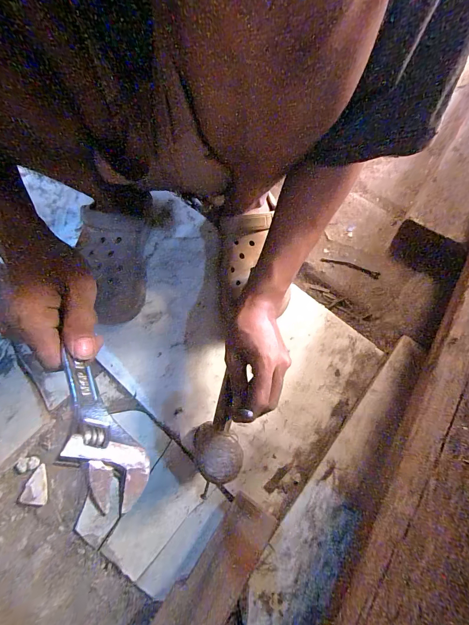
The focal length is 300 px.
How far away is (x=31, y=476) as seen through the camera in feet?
1.296

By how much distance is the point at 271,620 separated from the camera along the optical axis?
34.3cm

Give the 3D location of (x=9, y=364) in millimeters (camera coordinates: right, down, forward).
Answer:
(-343, 80, 451)

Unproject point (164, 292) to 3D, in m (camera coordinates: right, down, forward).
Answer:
(-0.118, -0.034, 0.501)

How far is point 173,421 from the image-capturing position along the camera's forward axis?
423 millimetres

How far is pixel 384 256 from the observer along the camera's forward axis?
0.537 metres

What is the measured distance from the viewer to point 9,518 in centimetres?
38.6

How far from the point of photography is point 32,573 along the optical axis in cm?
36.4

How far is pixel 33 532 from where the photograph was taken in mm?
379

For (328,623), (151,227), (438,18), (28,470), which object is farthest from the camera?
(151,227)

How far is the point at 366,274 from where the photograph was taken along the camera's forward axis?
52.4 centimetres

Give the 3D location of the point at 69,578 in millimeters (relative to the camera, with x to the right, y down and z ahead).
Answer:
(-203, 327, 363)

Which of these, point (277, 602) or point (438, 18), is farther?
point (277, 602)

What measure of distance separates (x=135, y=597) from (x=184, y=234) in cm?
52.9

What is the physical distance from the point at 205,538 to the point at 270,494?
9.6 centimetres

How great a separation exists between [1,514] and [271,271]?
1.543ft

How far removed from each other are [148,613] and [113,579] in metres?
0.056

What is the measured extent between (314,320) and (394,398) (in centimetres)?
16.2

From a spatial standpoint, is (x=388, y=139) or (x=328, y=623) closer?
(x=388, y=139)

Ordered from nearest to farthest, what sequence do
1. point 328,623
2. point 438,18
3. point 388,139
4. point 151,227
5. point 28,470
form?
point 438,18 → point 388,139 → point 328,623 → point 28,470 → point 151,227

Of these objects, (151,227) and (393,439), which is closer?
(393,439)

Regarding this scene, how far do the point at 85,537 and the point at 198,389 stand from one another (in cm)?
22.5

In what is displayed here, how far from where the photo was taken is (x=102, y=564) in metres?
0.367
